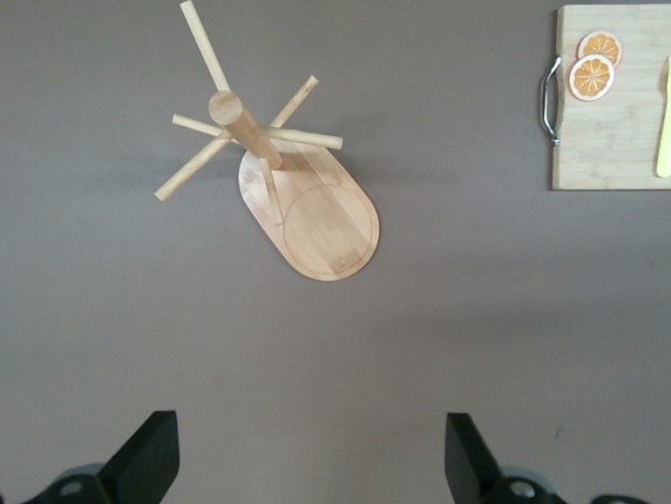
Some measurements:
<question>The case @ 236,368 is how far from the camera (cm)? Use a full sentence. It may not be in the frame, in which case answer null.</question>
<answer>null</answer>
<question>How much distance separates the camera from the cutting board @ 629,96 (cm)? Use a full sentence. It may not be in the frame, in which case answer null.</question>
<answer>The range from the camera to the cutting board @ 629,96 is 60.4 cm.</answer>
